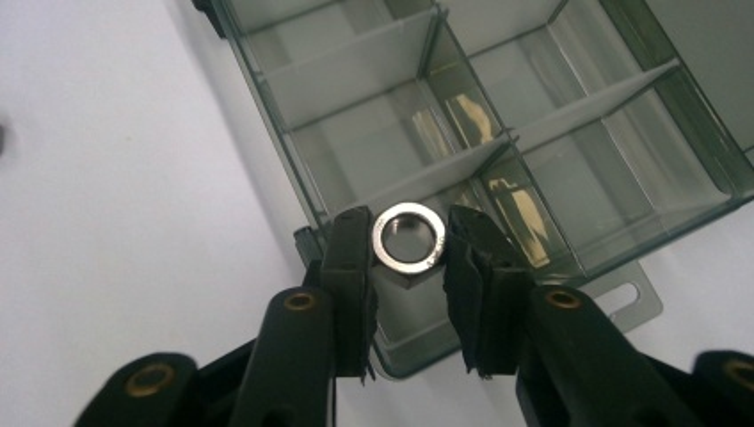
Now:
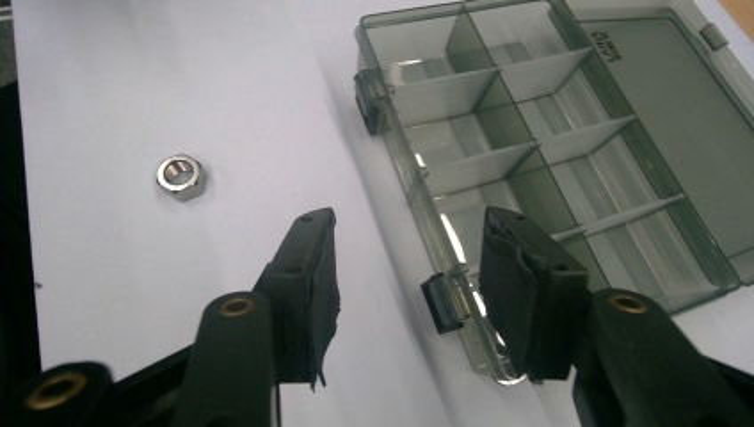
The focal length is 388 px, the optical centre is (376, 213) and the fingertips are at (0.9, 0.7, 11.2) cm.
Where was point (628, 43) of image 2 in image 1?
out of view
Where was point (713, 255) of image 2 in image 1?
[724, 149]
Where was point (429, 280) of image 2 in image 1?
[302, 230]
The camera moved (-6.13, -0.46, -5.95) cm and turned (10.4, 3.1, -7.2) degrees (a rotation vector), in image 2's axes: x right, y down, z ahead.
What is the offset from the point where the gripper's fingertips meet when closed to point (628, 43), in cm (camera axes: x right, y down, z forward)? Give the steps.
Same point in image 1: out of view, so can't triangulate
Depth ≈ 27.2 cm
Right of the camera ≈ 17.9 cm
Down from the camera ≈ -12.0 cm
From the fingertips = (right, down, depth) - fingertips = (17.9, -12.0, 27.2) - (0.9, 0.7, 11.2) = (17.0, -12.7, 16.0) cm
Between the fingers? no
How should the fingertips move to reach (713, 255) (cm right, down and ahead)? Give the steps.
Same point in image 1: (724, 149)
Lens distortion: small, but the parallax is too slight for a reliable depth
Depth ≈ 18.7 cm
Right of the camera ≈ 16.5 cm
Down from the camera ≈ 2.1 cm
From the fingertips = (right, down, depth) - fingertips = (16.5, 2.1, 18.7) - (0.9, 0.7, 11.2) = (15.6, 1.4, 7.5) cm
Between the fingers? no
